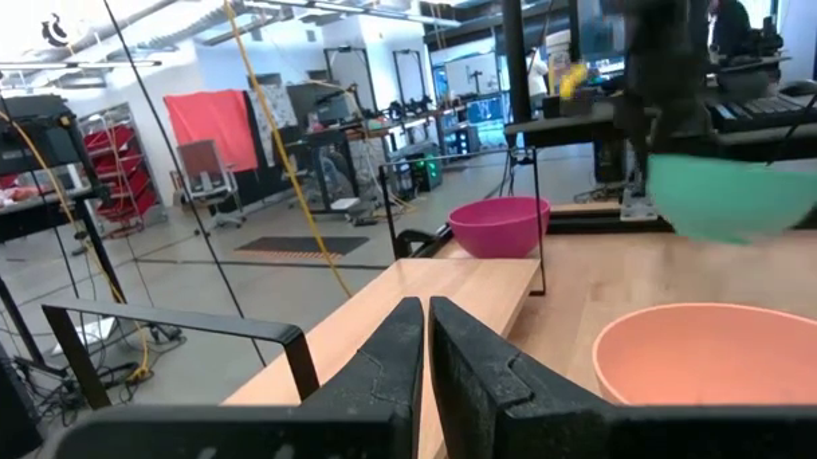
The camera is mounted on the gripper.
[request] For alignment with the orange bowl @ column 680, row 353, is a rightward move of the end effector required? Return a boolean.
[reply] True
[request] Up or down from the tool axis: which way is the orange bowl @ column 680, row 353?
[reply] Down
